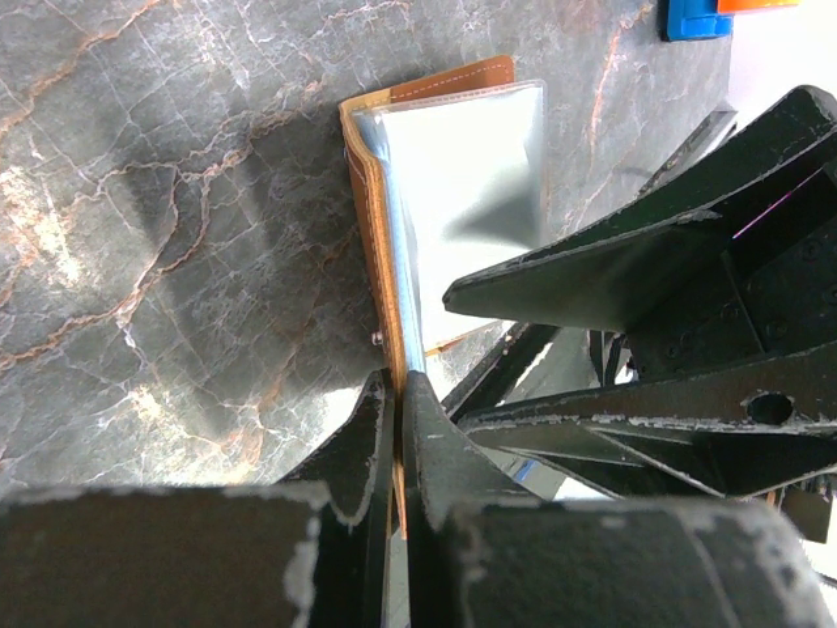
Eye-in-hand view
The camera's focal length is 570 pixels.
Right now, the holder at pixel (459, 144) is 3.7 in from the gripper tips.
